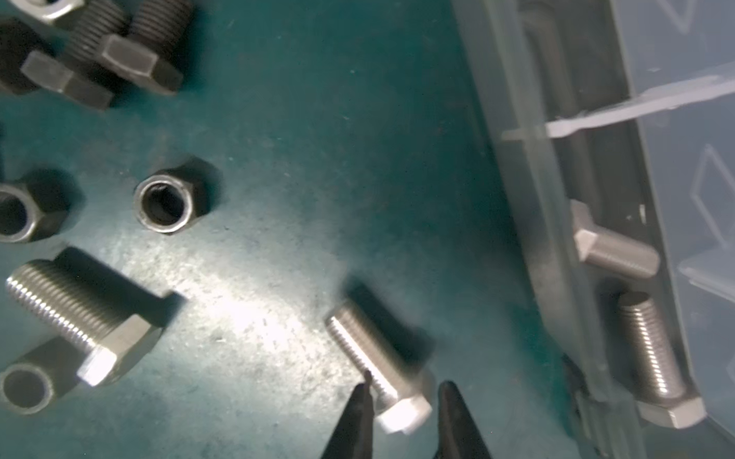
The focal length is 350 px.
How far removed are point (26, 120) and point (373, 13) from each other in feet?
0.45

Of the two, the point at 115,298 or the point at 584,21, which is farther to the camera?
the point at 115,298

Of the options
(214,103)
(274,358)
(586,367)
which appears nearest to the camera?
(586,367)

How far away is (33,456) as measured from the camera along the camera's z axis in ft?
0.56

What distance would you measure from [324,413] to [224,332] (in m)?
0.06

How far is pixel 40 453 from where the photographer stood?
0.17 metres

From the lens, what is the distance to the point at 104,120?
0.466 ft

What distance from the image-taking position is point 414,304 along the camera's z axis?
15.5cm

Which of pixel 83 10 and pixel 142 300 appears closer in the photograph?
pixel 83 10

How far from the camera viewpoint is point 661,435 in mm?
159

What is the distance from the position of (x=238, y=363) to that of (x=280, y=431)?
0.04m

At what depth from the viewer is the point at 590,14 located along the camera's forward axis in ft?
0.42

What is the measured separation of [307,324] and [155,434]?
80 mm

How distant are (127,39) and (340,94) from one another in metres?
0.07

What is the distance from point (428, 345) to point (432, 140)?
85mm

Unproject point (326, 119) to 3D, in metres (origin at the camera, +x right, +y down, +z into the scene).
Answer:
(-0.015, -0.042, 0.140)

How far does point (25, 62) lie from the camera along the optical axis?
12.1cm

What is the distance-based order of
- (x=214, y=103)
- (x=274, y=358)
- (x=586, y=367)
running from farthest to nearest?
(x=274, y=358), (x=214, y=103), (x=586, y=367)

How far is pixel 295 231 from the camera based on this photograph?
5.88 inches

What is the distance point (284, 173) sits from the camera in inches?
5.70

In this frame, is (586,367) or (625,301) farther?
(625,301)

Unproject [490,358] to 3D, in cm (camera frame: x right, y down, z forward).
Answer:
(5.7, 5.5, 16.0)

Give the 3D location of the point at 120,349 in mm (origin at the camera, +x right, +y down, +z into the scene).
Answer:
(-87, 39, 137)
